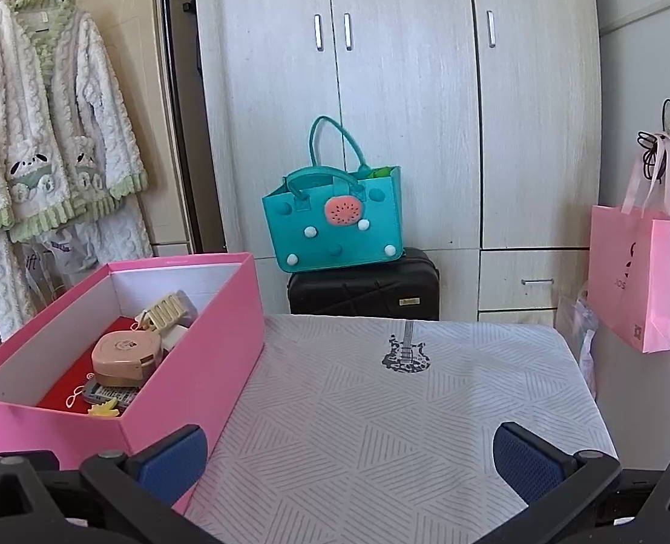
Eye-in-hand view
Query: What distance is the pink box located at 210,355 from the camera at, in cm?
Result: 38.0
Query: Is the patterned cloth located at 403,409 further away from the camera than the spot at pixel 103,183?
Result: No.
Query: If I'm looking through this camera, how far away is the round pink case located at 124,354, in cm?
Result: 42.2
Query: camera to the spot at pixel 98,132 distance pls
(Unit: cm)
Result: 115.7
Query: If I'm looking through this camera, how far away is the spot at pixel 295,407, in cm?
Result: 42.1
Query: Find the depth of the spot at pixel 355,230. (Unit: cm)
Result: 105.8
